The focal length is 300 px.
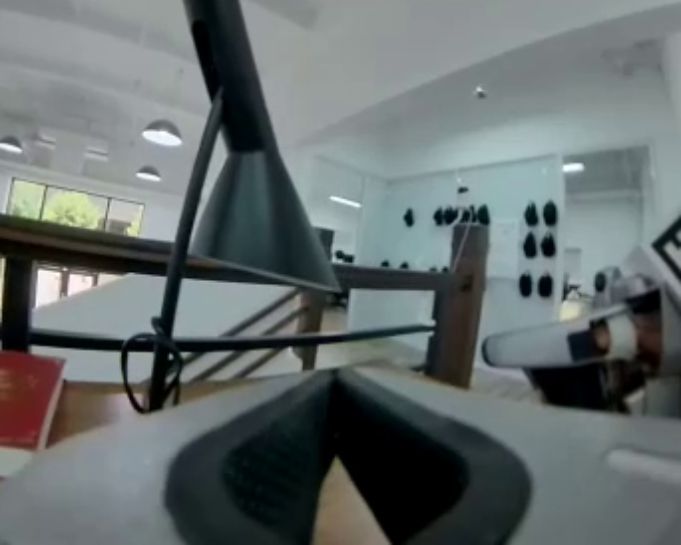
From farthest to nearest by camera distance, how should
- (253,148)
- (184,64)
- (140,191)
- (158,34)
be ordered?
(140,191)
(184,64)
(158,34)
(253,148)

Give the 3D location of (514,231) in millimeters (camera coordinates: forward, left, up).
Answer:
(3294, -2067, 430)

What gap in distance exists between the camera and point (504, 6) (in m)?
1.24

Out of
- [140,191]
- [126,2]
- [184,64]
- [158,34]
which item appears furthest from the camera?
[140,191]

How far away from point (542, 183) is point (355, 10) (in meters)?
2.81

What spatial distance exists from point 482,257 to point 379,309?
317.2cm

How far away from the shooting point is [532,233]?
312.3 cm

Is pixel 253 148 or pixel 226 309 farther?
pixel 226 309

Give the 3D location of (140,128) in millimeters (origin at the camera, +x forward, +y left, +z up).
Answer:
(4833, 4032, 2786)

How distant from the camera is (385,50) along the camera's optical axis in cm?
202.1

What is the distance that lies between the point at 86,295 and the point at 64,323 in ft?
0.84

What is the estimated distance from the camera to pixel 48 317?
1.37m

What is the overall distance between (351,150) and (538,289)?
3254 mm

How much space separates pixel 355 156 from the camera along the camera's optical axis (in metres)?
4.48

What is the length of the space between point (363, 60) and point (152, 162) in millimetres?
5206

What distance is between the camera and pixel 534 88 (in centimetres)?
281.6

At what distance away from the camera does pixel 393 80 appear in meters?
1.93

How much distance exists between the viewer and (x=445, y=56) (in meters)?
1.59

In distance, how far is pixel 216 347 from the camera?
2.411ft

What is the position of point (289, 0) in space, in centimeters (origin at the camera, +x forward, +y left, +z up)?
(251.4, 54.7, 303.4)

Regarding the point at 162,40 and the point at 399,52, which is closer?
the point at 399,52

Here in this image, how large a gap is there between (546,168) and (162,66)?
545.8 cm

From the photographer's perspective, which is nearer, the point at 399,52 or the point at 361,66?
the point at 399,52
